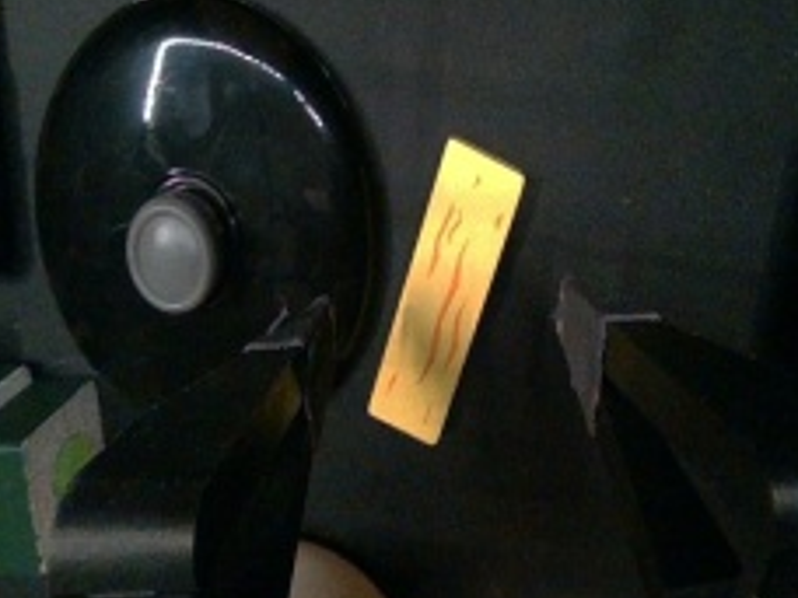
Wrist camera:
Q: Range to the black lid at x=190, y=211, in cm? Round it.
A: Approximately 16cm
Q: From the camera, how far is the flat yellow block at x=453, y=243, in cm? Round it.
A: Approximately 18cm
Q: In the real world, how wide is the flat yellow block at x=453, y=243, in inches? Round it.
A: Approximately 1in
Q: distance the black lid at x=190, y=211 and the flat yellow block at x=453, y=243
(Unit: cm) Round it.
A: Approximately 8cm
